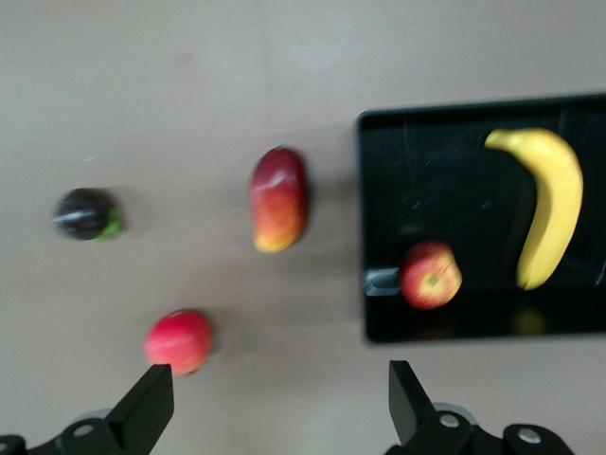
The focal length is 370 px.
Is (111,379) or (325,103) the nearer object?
(325,103)

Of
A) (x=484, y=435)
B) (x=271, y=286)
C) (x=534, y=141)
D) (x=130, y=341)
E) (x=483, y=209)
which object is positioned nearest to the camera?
(x=484, y=435)

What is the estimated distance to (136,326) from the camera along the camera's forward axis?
1.686ft

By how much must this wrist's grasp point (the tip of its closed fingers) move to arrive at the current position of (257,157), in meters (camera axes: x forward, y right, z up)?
(0.270, -0.047, 0.149)

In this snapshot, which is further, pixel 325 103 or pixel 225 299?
pixel 225 299

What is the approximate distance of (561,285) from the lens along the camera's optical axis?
460 mm

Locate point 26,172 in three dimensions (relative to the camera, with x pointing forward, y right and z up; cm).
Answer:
(45.4, -34.9, 7.4)

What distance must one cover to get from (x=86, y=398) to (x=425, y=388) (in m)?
0.51

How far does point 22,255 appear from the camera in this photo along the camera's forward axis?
489 millimetres

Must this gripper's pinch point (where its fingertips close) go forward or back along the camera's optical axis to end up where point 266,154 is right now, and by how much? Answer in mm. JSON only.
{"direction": "forward", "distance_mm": 236}

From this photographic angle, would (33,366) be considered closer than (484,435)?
No

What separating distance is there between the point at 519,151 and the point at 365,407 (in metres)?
0.40

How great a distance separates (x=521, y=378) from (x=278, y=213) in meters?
0.41

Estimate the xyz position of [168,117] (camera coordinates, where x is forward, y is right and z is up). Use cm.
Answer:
(42.5, -16.0, 13.3)

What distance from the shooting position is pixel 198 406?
1.811 ft

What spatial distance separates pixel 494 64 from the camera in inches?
15.46

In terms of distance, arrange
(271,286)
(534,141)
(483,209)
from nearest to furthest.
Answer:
1. (534,141)
2. (483,209)
3. (271,286)

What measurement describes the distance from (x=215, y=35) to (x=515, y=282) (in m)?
0.46

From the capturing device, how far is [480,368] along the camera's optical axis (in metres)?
0.51

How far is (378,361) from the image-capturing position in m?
0.51

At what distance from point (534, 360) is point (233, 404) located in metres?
0.43

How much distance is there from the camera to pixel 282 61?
40.1cm

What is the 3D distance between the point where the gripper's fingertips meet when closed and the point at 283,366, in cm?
38.0

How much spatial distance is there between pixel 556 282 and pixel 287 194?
35.8 centimetres

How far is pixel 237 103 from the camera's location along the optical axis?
0.42 metres

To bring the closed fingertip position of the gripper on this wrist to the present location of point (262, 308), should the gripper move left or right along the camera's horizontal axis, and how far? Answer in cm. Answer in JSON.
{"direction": "left", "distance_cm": 4.8}

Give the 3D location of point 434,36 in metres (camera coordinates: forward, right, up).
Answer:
(0.387, 0.136, 0.207)
